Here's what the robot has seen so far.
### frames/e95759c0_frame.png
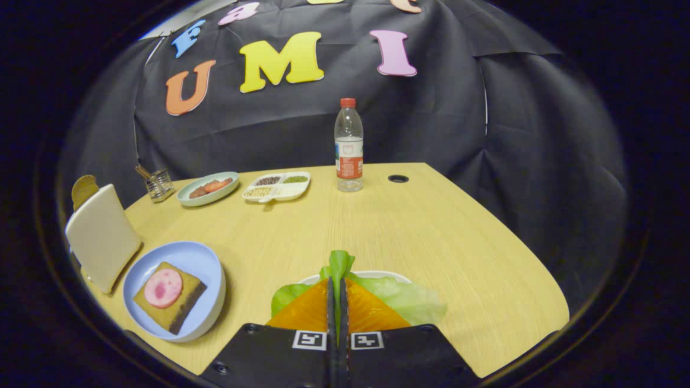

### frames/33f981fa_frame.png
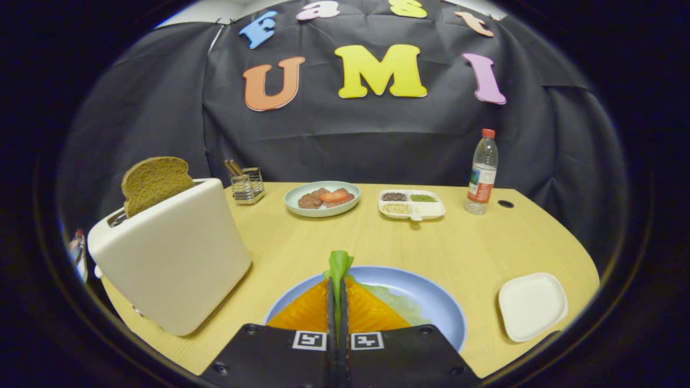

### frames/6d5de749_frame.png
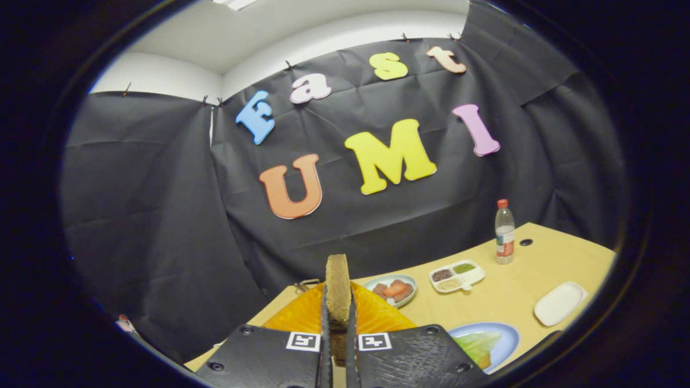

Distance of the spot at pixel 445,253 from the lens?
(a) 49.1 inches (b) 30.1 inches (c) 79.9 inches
b
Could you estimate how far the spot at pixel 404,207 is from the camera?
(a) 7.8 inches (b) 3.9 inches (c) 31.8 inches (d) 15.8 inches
c
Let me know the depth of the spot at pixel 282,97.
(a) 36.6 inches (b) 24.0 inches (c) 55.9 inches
a
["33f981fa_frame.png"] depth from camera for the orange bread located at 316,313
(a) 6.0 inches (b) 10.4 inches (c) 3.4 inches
c
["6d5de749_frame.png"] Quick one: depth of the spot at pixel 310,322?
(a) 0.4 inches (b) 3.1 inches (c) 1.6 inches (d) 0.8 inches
b
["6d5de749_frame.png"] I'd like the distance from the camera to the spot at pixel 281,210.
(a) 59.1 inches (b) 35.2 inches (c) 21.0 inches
b
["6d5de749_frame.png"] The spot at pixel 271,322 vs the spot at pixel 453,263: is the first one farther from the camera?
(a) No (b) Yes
a
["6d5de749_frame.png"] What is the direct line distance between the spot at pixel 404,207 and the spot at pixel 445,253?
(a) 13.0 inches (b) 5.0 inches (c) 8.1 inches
a
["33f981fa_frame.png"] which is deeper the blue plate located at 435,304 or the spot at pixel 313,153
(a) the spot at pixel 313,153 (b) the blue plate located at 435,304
a
